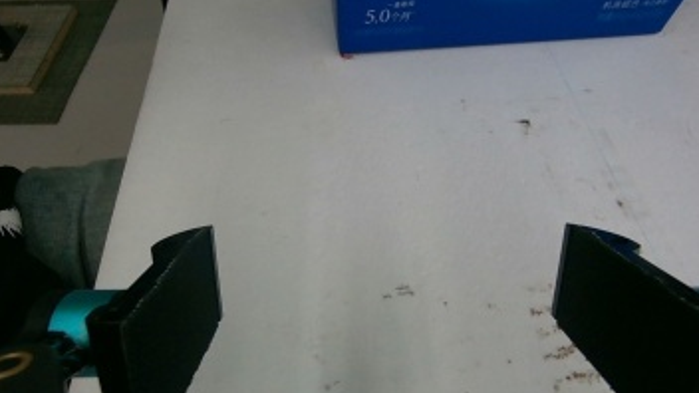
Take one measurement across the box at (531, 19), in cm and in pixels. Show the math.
Real size ≈ 24.5 cm
Opposite edges: (336, 19), (668, 19)
Size in pixels = 668 − 336 = 332 px
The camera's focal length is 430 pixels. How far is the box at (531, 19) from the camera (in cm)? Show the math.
Distance = focal length × real size / size in pixels = 430 × 24.5 / 332 = 31.7 cm
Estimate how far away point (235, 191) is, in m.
0.260
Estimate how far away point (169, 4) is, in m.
0.365
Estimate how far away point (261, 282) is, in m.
0.228
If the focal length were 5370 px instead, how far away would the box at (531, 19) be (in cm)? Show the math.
Distance = focal length × real size / size in pixels = 5370 × 24.5 / 332 = 396.3 cm
